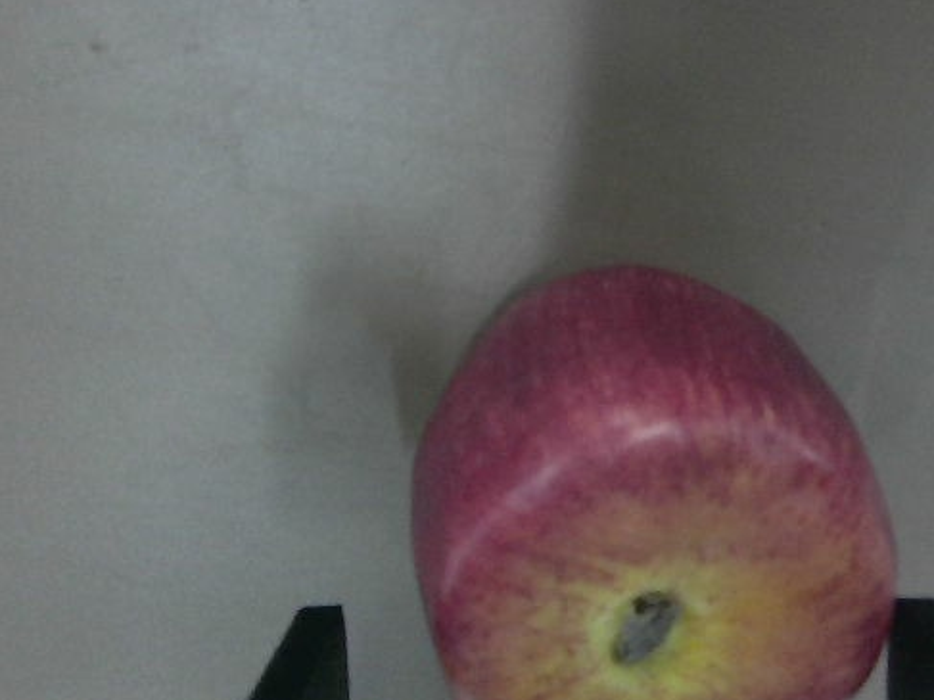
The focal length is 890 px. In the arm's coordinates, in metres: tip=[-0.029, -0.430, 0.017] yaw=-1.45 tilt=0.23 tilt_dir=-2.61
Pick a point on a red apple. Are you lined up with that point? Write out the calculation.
Red apple: pixel (654, 549)
Going straight down, the gripper lands at: (589, 535)
Error right in the image: about 0.001 m
Error up in the image: about 0.039 m
Image right, in the arm's axes = (cos(yaw), sin(yaw)) = (cos(-1.45), sin(-1.45)) = (0.121, -0.993)
Image up, in the arm's axes = (-sin(yaw), cos(yaw)) = (0.993, 0.121)
Move = error right * image right + error up * image up = 0.001 * (0.121, -0.993) + 0.039 * (0.993, 0.121) = (0.039, 0.004) m
New position = tip + move = (-0.029, -0.430) + (0.039, 0.004) = (0.010, -0.426) m
Length of the move = sqrt(0.039^2 + 0.004^2) = 0.039 m
Lined up (within 0.02 m)? 0.039 >= 0.02, so no
